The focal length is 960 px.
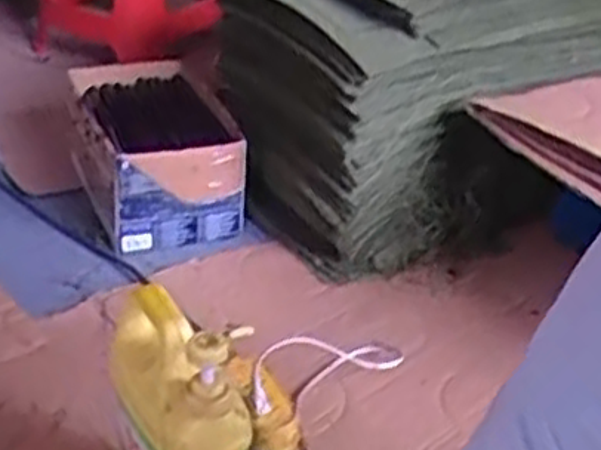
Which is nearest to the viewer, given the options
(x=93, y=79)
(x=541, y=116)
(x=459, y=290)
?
(x=541, y=116)

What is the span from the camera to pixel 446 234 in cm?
118.6

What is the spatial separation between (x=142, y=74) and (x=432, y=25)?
1.591ft

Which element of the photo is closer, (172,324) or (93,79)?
(172,324)

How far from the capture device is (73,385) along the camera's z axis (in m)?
1.00

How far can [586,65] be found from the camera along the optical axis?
4.074 ft

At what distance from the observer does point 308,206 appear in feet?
4.43

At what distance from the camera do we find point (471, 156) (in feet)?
3.82

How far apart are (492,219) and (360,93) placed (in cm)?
27.2

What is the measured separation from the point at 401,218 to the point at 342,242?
7.8 cm

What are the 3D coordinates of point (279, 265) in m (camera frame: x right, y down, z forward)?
(-0.027, 0.050, 1.191)

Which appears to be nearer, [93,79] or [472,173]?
[472,173]

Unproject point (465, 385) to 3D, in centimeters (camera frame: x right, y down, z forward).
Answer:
(17.5, 17.0, 102.1)

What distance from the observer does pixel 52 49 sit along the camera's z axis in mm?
1755

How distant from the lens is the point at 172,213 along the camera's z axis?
1.20 metres

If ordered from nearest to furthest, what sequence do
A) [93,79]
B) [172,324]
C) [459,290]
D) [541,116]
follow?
[172,324] < [541,116] < [459,290] < [93,79]

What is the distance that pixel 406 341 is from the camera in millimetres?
1077

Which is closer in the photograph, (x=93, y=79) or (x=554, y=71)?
(x=554, y=71)

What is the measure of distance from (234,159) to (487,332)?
0.37 meters

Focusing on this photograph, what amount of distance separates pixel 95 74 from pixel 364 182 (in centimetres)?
46.3

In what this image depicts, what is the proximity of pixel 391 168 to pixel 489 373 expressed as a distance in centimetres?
25.9

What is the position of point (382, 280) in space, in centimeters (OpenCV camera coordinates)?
(10.1, 6.8, 118.3)

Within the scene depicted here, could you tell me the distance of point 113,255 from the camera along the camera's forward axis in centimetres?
119.9
